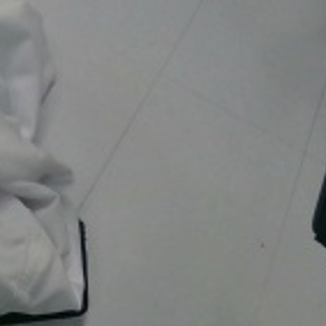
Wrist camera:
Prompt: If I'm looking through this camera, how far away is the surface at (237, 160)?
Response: I'd say 0.287 m.

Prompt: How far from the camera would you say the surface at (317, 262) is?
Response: Its depth is about 0.269 m.

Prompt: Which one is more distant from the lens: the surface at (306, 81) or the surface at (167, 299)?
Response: The surface at (306, 81) is further.

